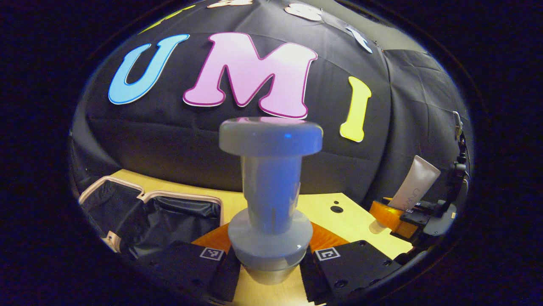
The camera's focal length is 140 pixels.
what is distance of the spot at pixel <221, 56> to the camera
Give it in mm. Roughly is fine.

about 262 millimeters

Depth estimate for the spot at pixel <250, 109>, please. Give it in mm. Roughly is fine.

about 355 millimeters

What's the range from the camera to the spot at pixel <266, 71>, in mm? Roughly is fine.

about 314 millimeters

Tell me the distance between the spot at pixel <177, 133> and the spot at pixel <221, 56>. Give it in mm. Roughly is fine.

about 289 millimeters

